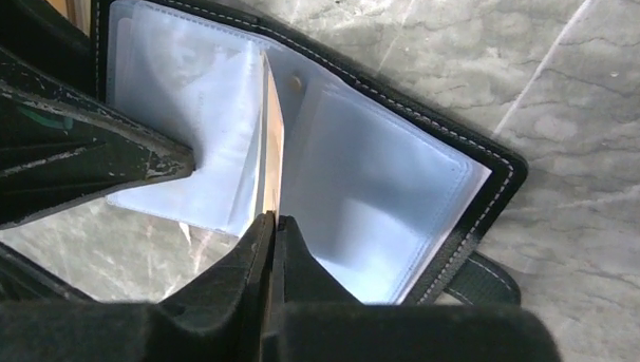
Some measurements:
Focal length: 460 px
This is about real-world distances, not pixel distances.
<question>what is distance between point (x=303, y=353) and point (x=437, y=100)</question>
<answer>The distance from point (x=303, y=353) to point (x=437, y=100) is 4.8 inches.</answer>
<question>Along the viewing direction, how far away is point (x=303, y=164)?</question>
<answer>Relative to the camera, point (x=303, y=164) sits at a depth of 6.9 inches.</answer>
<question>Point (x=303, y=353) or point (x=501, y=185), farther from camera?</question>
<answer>Of point (x=303, y=353) and point (x=501, y=185), the camera is farther from point (x=501, y=185).</answer>
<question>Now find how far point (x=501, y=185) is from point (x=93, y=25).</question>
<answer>As the crow flies, point (x=93, y=25) to point (x=501, y=185) is 5.8 inches.</answer>
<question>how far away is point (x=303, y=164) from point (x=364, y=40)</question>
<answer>The distance of point (x=364, y=40) from point (x=303, y=164) is about 2.1 inches.</answer>
